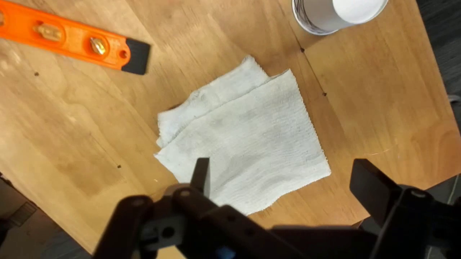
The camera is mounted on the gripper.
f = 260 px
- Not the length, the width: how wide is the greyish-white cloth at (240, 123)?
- 20.9 centimetres
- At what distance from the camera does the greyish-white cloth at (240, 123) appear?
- 35.7 centimetres
